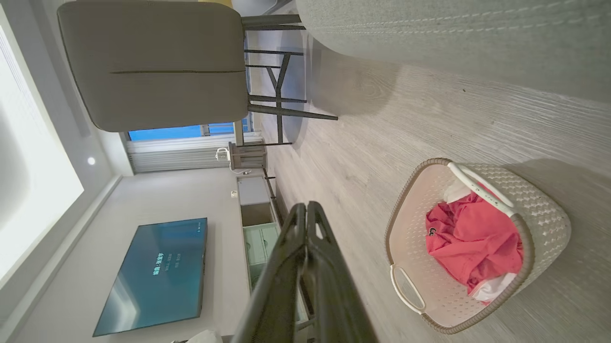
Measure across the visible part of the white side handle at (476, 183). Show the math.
Real span ≈ 10.5 cm
Edges: (450, 162), (514, 213)
Span in pixels = √((514 − 450)² + (213 − 162)²) = 82 px
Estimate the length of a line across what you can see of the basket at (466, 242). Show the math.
Real span ≈ 23.5 cm
Edges: (403, 190), (522, 288)
Span in pixels = √((522 − 403)² + (288 − 190)²) = 154 px
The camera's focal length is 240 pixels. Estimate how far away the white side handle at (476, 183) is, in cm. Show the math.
Depth = focal length × real span ÷ span in pixels = 240 × 10.5 ÷ 82 = 30.7 cm
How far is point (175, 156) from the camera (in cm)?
360.8
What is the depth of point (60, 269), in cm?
210.1
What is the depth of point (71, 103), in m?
2.81
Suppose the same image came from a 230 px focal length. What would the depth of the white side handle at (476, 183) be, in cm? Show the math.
Depth = focal length × real span ÷ span in pixels = 230 × 10.5 ÷ 82 = 29.5 cm
